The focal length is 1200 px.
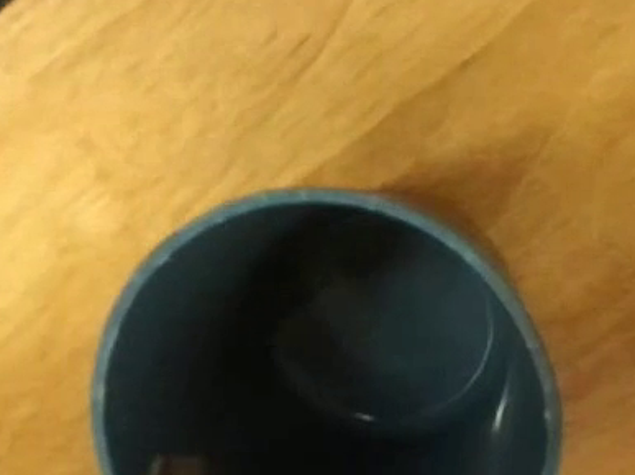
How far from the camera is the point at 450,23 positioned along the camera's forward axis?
0.262 m

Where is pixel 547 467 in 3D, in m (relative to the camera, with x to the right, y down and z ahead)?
(0.036, 0.036, 0.187)

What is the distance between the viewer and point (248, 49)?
0.271 metres

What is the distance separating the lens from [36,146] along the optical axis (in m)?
0.285

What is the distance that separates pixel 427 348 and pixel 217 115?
0.071m

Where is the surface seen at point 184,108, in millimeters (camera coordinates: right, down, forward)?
(-30, -29, 276)

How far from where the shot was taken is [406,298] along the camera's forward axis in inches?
10.66

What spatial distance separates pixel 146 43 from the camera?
0.904 ft

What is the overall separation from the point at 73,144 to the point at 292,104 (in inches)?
2.09

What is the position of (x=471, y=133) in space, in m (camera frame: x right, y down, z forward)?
(0.033, -0.022, 0.264)

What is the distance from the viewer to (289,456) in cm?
26.0

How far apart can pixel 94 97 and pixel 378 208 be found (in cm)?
11.4

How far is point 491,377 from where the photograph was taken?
0.266 meters

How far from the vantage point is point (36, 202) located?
0.942 ft

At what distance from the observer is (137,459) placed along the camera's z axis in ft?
0.687
